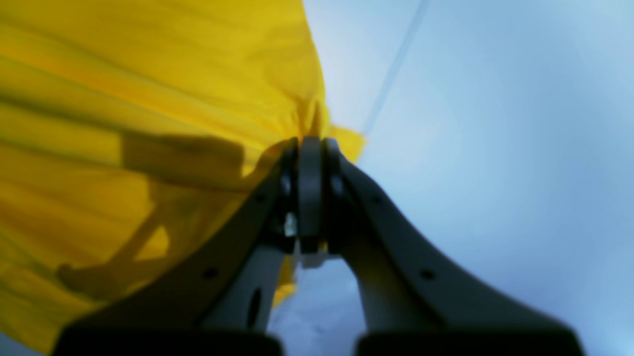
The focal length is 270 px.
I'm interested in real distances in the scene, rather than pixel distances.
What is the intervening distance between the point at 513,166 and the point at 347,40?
0.180 meters

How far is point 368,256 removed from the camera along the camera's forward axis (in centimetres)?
7.5

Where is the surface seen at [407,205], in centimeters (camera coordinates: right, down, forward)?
(7.1, 2.2, 21.3)

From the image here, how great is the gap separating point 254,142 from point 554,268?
0.306 metres

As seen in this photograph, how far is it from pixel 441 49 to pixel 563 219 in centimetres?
20.3

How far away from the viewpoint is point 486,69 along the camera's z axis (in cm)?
21.3

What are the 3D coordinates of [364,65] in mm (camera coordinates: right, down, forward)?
(32, -78, 186)

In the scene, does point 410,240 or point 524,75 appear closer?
point 410,240

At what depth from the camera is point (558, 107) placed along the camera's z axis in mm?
237

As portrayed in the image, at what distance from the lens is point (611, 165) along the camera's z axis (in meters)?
0.260

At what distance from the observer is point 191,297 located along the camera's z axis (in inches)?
2.02

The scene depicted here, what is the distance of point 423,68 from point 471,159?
0.086 m

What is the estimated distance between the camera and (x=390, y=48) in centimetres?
18.9

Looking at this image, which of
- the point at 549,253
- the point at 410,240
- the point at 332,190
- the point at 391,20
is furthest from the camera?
the point at 549,253

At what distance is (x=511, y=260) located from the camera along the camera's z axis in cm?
24.8

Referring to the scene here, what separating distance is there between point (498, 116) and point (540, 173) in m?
0.072

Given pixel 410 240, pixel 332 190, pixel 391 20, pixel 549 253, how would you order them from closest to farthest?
1. pixel 410 240
2. pixel 332 190
3. pixel 391 20
4. pixel 549 253

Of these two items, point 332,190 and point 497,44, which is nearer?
point 332,190

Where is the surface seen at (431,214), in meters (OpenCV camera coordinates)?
(0.093, 0.029, 0.222)

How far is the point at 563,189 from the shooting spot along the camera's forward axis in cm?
25.0

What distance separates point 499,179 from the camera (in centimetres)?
23.3

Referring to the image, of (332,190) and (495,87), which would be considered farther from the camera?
(495,87)

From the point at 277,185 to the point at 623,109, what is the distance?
14.06 inches
